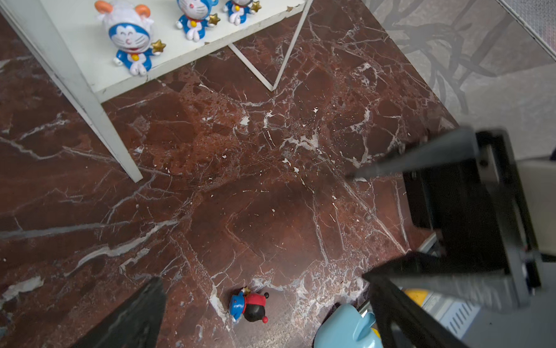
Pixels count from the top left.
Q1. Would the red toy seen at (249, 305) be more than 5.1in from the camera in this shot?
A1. yes

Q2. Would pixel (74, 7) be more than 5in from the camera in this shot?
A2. yes

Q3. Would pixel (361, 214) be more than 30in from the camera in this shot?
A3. no

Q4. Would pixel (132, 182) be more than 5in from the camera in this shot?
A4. yes

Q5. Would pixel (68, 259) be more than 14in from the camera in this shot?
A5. no

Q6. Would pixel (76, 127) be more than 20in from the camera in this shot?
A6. no

